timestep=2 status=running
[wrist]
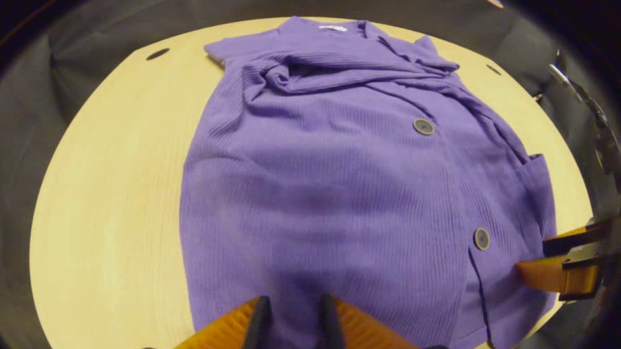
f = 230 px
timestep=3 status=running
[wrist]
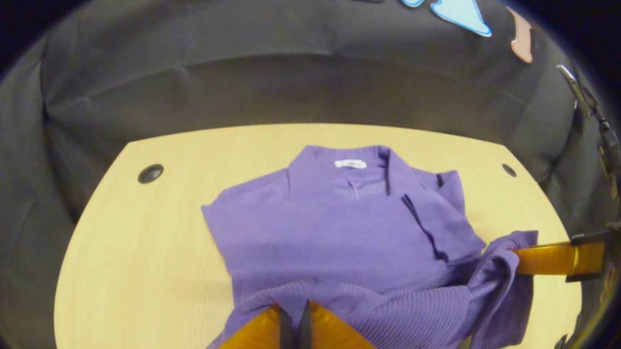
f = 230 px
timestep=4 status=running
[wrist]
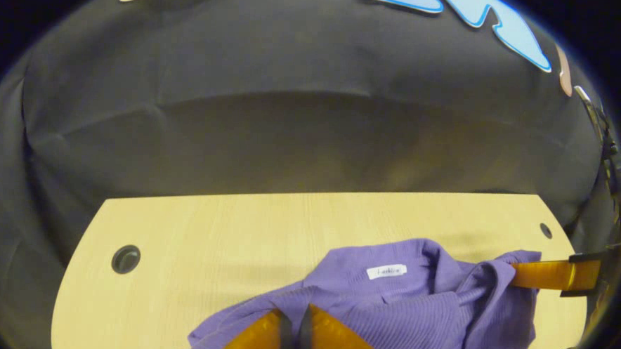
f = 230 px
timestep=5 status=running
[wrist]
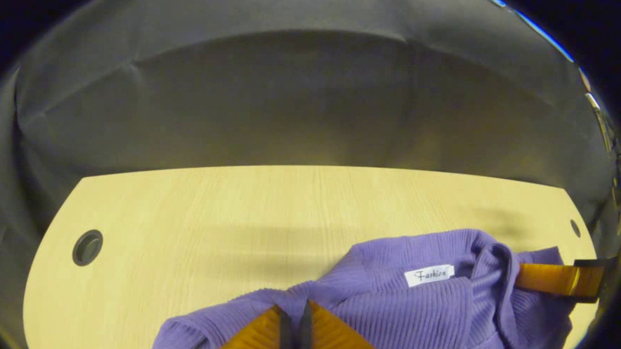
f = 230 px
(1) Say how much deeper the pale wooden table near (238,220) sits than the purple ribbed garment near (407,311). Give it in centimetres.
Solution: 10.7
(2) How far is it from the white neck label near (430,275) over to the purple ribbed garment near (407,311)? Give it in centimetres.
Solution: 4.9
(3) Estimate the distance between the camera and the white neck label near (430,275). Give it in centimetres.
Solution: 15.1
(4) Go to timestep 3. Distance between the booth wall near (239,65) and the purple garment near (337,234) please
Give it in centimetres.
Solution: 42.3
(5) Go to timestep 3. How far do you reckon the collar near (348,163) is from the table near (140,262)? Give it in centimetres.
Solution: 37.9
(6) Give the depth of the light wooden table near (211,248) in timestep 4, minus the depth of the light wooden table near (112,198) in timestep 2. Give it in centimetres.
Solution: 11.7
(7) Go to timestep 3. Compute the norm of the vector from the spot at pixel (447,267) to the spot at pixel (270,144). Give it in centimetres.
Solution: 40.4
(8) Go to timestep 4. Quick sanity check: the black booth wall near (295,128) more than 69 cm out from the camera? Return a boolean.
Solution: False
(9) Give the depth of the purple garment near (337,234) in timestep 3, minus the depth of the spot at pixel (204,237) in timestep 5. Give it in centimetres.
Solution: 6.4
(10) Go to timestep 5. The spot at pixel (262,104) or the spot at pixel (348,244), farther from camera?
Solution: spot at pixel (262,104)
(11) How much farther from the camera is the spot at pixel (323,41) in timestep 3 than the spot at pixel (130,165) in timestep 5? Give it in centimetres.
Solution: 10.8
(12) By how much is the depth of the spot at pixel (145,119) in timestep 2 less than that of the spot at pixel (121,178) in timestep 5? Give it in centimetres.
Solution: 5.3
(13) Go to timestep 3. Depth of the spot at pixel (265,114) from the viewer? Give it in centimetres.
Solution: 50.7
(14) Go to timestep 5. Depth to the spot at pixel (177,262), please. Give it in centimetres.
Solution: 17.1
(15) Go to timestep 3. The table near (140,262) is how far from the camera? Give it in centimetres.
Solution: 22.1
